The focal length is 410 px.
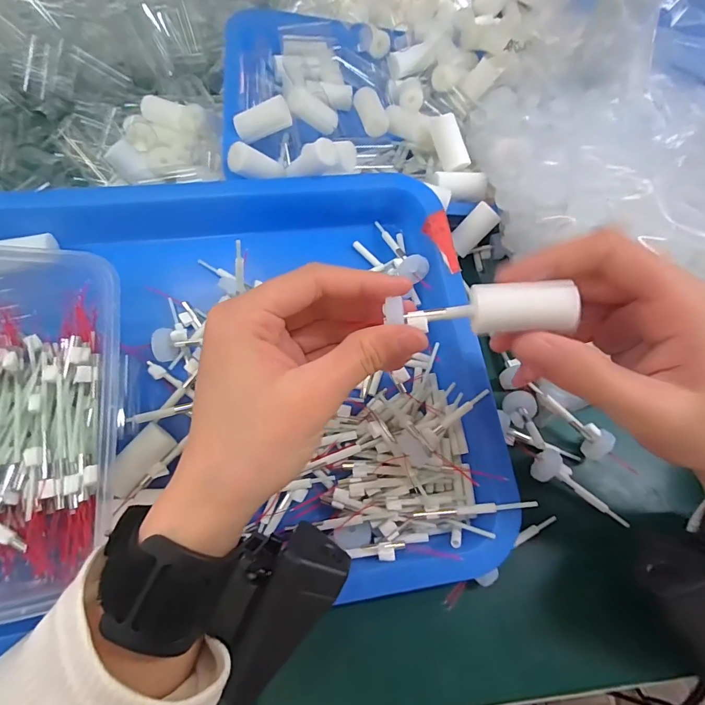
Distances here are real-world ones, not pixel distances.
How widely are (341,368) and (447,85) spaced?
31.7cm

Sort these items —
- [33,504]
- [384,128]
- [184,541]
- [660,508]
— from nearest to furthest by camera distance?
[184,541] → [33,504] → [660,508] → [384,128]

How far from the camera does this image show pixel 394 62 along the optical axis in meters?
0.373

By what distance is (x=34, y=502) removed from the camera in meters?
0.196

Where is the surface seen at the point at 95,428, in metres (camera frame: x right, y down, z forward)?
(-0.133, 0.039, 0.215)

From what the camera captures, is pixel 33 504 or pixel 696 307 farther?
pixel 33 504

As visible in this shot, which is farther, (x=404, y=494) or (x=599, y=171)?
(x=599, y=171)

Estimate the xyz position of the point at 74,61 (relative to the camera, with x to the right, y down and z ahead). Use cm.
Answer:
(-25.7, -27.0, 38.4)

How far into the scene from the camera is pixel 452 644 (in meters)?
0.229

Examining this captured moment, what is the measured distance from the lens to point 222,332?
16.0cm

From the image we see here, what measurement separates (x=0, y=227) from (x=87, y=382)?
0.139 meters

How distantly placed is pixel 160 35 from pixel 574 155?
0.376m

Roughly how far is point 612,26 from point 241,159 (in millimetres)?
285

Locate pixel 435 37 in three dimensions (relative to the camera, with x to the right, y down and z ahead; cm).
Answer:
(7.5, -28.5, 37.5)

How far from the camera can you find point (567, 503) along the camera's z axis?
0.832 ft

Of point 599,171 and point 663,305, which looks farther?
point 599,171

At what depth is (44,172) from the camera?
0.358 m

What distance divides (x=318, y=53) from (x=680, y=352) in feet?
1.248

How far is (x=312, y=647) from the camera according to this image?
224 mm

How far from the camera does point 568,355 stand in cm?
16.1

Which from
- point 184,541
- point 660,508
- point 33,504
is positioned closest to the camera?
point 184,541

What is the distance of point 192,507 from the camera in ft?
0.495

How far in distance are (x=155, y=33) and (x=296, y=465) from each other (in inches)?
16.87
